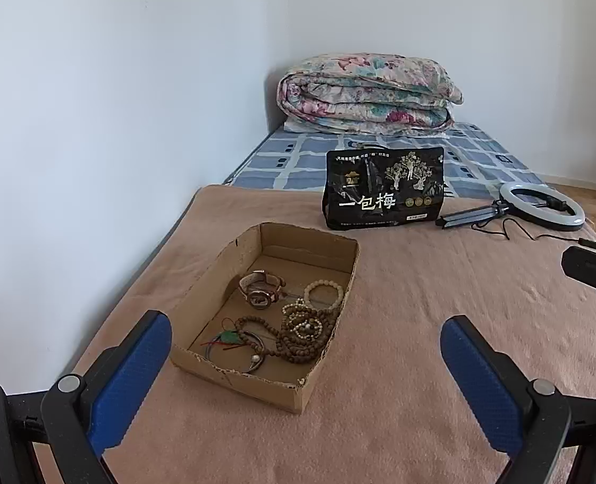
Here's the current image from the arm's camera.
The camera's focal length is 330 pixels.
Prompt: What's the camera's distance to the peach blanket at <408, 418>, in mm?
Response: 292 mm.

Prompt: How far from the folded tripod at <473, 216> is the surface at <438, 3>, in mm?
Response: 1365 mm.

Prompt: how far behind the surface at <154, 1>, depth-wise, is the folded tripod at <473, 216>, in mm?
Response: 178 mm.

Prompt: Pick the farther one: the surface at <371, 13> or the black snack bag at <384, 195>.
Response: The surface at <371, 13>.

Prompt: What depth would a depth sensor at the camera report for the shallow cardboard box at <333, 259>, in mm?
Response: 494 mm.

Prompt: Is the watch at <260, 288> out past 200 mm from the camera?
Response: Yes.

Prompt: Which one is closer up, the surface at <296, 18> or the folded floral quilt at <368, 92>?
Response: The folded floral quilt at <368, 92>.

Prompt: how much farther is the surface at <513, 33> compared to the surface at <545, 268>
Give it in mm.
Response: 747 mm.

